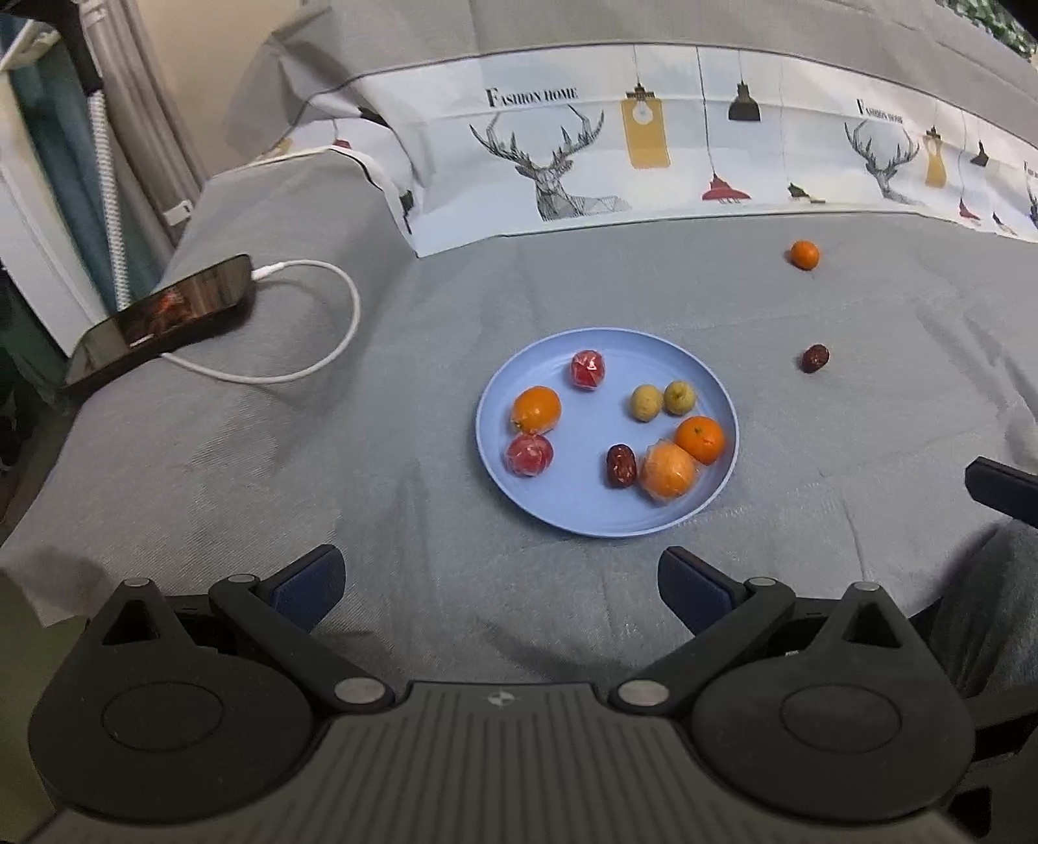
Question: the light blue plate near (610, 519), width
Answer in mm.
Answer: Probably around 200 mm.

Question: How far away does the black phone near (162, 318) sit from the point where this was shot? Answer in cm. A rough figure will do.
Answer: Around 26 cm.

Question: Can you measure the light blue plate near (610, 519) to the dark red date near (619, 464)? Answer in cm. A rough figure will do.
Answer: I'd say 4 cm.

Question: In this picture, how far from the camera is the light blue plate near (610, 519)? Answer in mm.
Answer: Around 325 mm.

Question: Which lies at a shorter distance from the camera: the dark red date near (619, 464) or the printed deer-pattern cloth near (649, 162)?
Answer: The dark red date is nearer.

